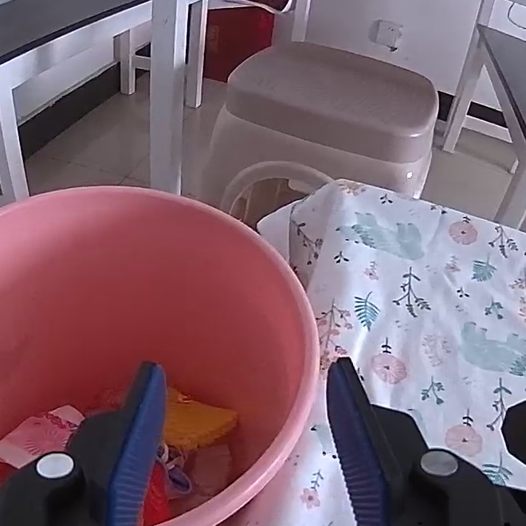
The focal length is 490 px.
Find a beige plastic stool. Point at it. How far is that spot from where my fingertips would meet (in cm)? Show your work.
Where the fingertips would meet: pixel (248, 379), depth ≈ 13.1 cm
Beige plastic stool: pixel (339, 113), depth ≈ 55.9 cm
Ahead = object depth − fingertip depth = 55.9 − 13.1 = 42.8 cm
Right of the fingertips ≈ 10.6 cm
Down from the fingertips ≈ -19.7 cm
Total distance = √(ahead² + right² + down²) = √(42.8² + 10.6² + (-19.7)²) = 48.3 cm
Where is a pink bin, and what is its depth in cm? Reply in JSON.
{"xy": [42, 308], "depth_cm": 32.1}
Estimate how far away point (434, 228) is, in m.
0.364
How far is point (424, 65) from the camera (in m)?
1.671
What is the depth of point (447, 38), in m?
1.579
